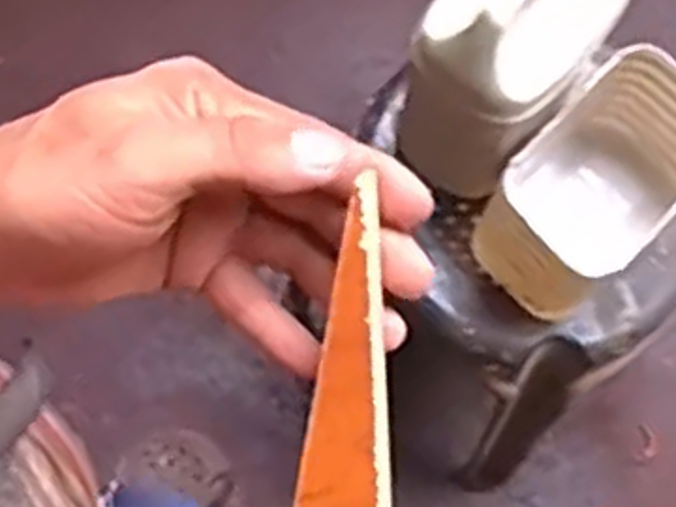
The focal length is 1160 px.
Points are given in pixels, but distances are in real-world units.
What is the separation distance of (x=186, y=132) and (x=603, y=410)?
1142mm

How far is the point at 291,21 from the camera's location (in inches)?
57.92

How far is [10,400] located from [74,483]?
5.8cm

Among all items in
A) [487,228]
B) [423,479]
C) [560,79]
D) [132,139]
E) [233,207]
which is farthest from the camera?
[423,479]

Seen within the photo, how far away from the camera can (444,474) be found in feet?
4.655

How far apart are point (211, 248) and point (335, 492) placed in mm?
89

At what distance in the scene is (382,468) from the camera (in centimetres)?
36.5

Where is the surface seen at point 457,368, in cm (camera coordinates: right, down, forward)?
(14.2, 13.7, 139.2)

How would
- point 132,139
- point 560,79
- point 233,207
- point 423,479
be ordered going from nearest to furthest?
point 132,139 < point 233,207 < point 560,79 < point 423,479

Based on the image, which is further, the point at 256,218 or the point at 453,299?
the point at 453,299

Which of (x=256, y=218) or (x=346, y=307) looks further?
(x=256, y=218)

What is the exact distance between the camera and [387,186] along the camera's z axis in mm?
354

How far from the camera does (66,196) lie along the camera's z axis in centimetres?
32.6

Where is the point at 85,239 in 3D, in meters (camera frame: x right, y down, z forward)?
(-0.073, -0.004, 0.335)

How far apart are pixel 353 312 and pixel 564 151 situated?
68.6 cm

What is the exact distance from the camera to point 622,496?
1.375 meters

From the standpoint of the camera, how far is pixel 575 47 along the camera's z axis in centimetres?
82.6

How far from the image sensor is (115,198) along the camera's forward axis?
0.326 metres

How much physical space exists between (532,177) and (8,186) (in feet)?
2.367

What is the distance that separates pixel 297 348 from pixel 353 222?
5.7 cm

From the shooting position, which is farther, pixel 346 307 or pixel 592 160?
pixel 592 160

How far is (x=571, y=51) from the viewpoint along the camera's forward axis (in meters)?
0.825

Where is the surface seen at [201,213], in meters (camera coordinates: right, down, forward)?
(-0.045, -0.013, 0.379)
